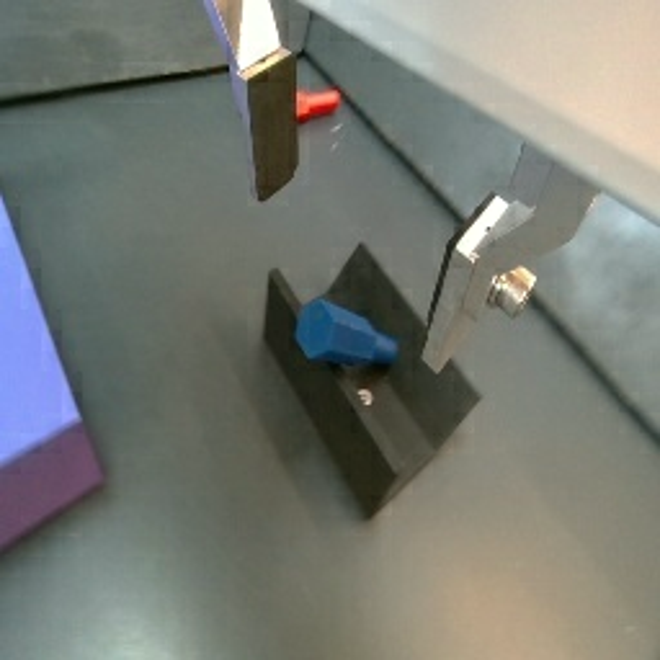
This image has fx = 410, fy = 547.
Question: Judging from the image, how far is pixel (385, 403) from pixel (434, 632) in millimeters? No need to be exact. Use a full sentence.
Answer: The Euclidean distance from pixel (385, 403) to pixel (434, 632) measures 105mm.

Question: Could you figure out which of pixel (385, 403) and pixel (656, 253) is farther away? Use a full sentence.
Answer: Of pixel (385, 403) and pixel (656, 253), the camera is farther from pixel (656, 253).

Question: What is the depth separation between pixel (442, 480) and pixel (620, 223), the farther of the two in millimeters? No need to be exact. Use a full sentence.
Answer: The difference in camera distance, pixel (620, 223) minus pixel (442, 480), is 81mm.

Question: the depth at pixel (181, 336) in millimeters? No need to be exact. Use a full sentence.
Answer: Pixel (181, 336) is at a depth of 276mm.

